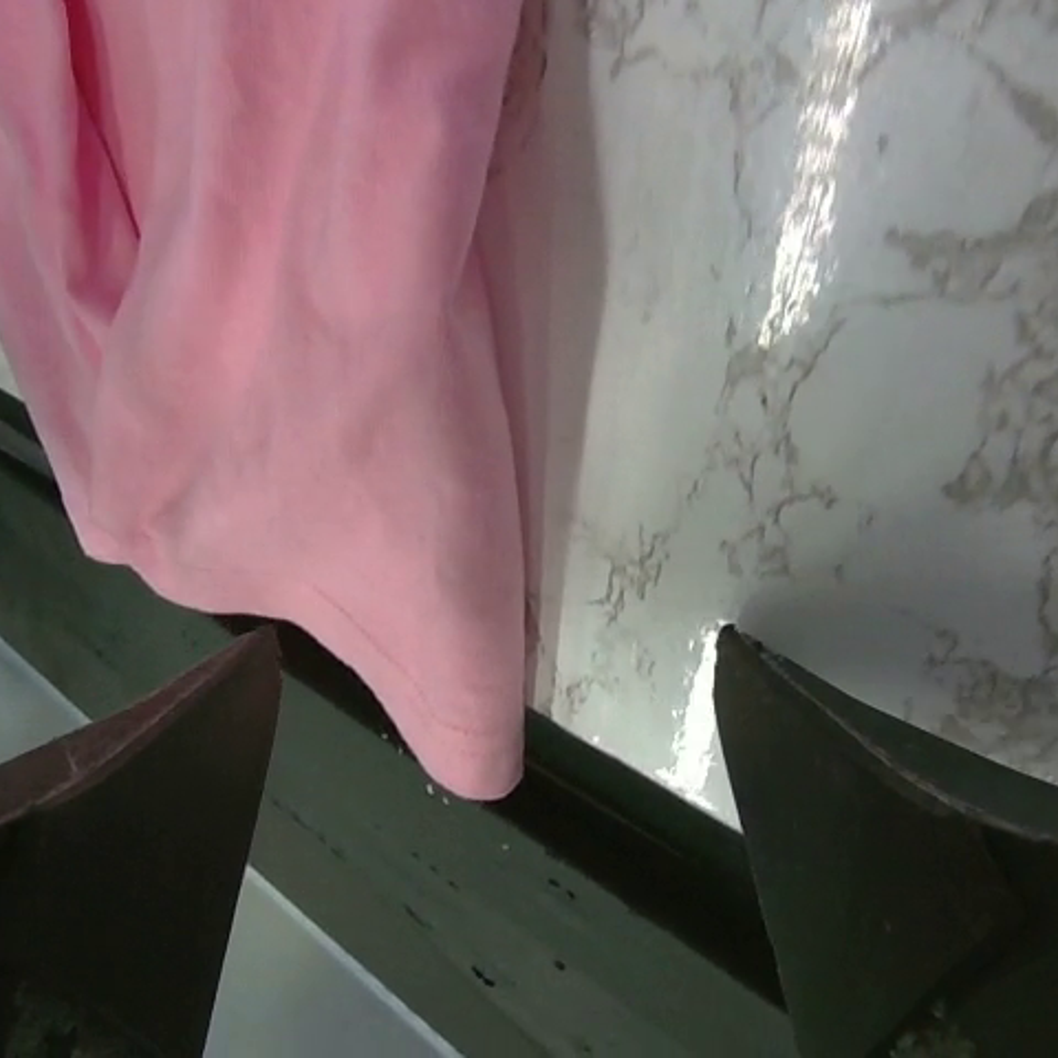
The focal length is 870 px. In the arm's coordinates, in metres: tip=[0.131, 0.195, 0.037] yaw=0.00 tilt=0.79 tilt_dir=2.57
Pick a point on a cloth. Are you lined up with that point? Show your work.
Cloth: pixel (214, 199)
Spot straight below the gripper: (588, 587)
Offset right in the picture: about -0.080 m
Offset up in the picture: about 0.068 m
Picture right, in the arm's axes = (cos(yaw), sin(yaw)) = (cos(0.00), sin(0.00)) = (1.000, 0.000)
Picture up, in the arm's axes = (-sin(yaw), cos(yaw)) = (0.000, 1.000)
Move = offset right * picture right + offset up * picture up = -0.080 * (1.000, 0.000) + 0.068 * (0.000, 1.000) = (-0.080, 0.068) m
Target = tip + move = (0.131, 0.195) + (-0.080, 0.068) = (0.051, 0.263) m
Distance to move = sqrt((-0.080)^2 + 0.068^2) = 0.105 m
Lined up (within 0.02 m)? 0.105 >= 0.02, so no
